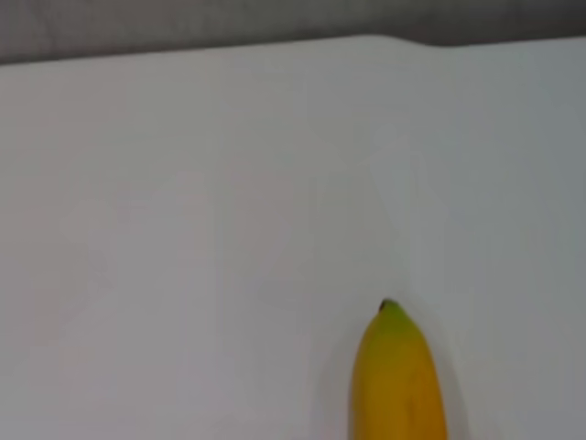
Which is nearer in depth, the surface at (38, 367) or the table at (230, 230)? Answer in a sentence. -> Pretty sure it's the surface at (38, 367).
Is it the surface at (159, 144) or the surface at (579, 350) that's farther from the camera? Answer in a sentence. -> The surface at (159, 144) is further.
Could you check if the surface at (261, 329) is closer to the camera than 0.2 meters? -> No
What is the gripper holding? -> Nothing that can be seen
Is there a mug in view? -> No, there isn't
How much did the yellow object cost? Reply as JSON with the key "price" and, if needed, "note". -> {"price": null, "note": "can't tell from the photo"}
